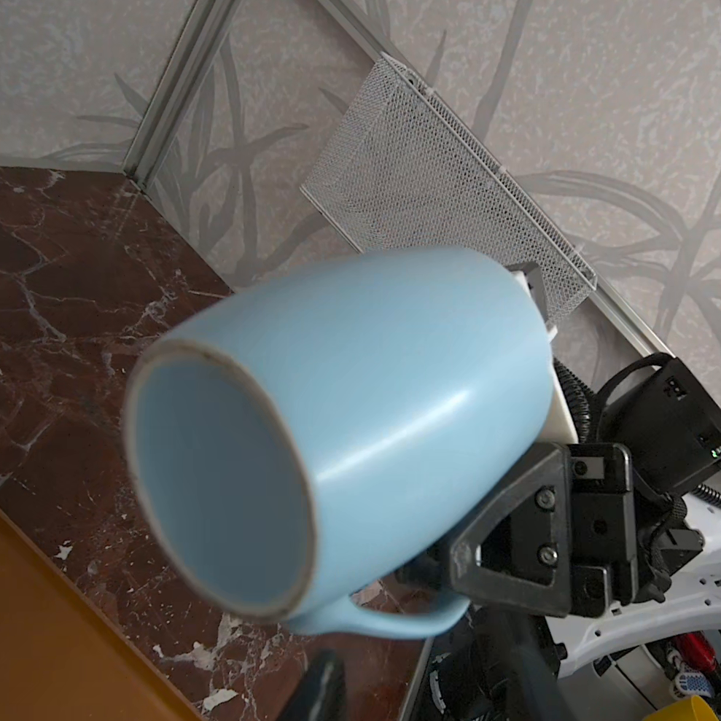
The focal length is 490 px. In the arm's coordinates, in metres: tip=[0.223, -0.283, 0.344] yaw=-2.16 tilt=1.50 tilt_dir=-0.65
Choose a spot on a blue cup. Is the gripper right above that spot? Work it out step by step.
Blue cup: pixel (334, 410)
Where the gripper would land: below the image
Gap right in the image ≈ -0.039 m
Gap up in the image ≈ 0.022 m
Image right, in the arm's axes = (cos(yaw), sin(yaw)) = (cos(-2.16), sin(-2.16)) = (-0.556, -0.831)
Image up, in the arm's axes = (-sin(yaw), cos(yaw)) = (0.831, -0.556)
Move = gap right × image right + gap up × image up = -0.039 × (-0.556, -0.831) + 0.022 × (0.831, -0.556) = (0.040, 0.020) m
Target = tip + move = (0.223, -0.283) + (0.040, 0.020) = (0.263, -0.263) m
Length of the move = √(0.040² + 0.020²) = 0.045 m
Lined up (within 0.02 m)? 0.045 ≥ 0.02, so no
